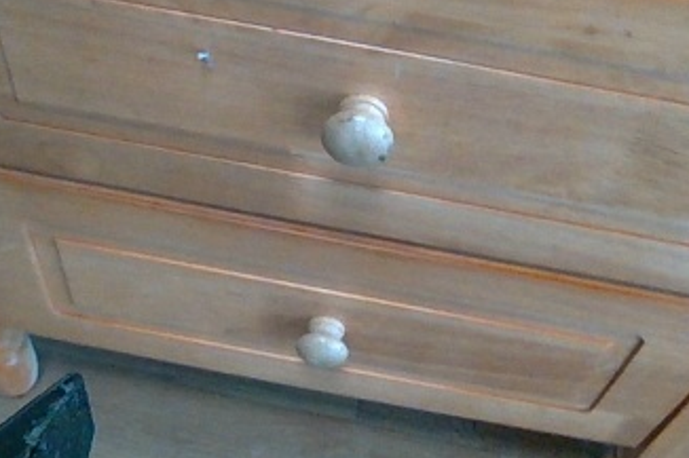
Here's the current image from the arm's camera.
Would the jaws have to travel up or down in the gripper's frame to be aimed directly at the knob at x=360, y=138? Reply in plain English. To aim directly at the knob at x=360, y=138, the end effector must shift, in its own frame, down.
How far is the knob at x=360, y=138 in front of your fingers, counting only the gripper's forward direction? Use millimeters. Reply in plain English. Estimated 186 mm.
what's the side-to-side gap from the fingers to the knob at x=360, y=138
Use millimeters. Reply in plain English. Roughly 7 mm to the left for the knob at x=360, y=138.
